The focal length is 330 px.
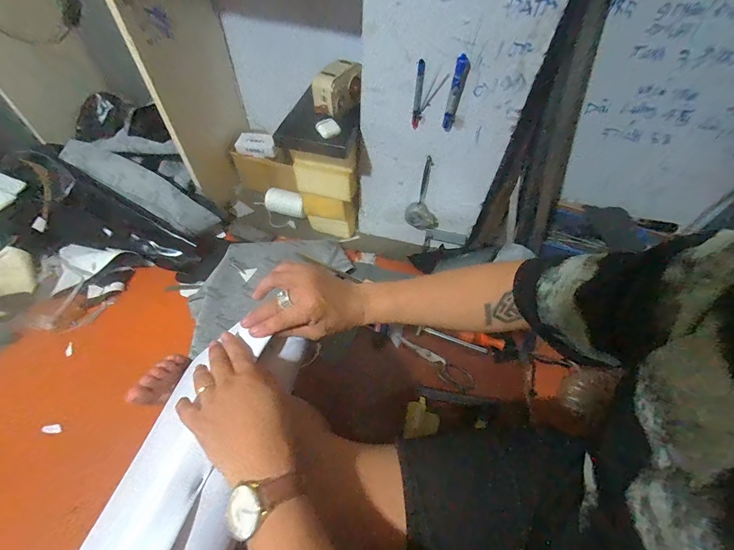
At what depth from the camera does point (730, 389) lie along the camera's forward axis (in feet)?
0.69

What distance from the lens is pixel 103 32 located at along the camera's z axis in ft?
3.16

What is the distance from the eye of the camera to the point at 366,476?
385 millimetres

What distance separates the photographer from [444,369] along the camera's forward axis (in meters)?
0.77

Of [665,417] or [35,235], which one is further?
[35,235]

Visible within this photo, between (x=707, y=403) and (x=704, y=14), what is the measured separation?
34.00 inches

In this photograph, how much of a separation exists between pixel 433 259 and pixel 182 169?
29.71 inches

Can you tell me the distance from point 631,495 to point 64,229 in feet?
4.10

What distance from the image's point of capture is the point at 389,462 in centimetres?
40.7

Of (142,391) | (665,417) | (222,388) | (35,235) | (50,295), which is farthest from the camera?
(35,235)

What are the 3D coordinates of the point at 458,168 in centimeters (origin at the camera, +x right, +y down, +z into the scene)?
(20.9, -24.4, 76.8)

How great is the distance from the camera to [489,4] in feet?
1.76

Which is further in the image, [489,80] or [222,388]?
[489,80]

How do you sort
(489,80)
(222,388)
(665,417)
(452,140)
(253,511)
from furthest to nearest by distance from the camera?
(452,140) > (489,80) > (222,388) > (253,511) > (665,417)

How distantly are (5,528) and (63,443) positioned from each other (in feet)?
0.46

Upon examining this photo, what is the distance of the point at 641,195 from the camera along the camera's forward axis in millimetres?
932

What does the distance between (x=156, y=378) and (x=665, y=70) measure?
1191 mm

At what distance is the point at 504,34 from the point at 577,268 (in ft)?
1.47

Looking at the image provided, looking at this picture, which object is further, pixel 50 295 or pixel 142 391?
pixel 50 295

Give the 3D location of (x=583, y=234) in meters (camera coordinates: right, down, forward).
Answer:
(0.644, -0.120, 0.996)

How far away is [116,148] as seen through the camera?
893mm

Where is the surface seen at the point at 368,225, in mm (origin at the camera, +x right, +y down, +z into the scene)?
(4, -145, 980)

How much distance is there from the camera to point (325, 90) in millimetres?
694
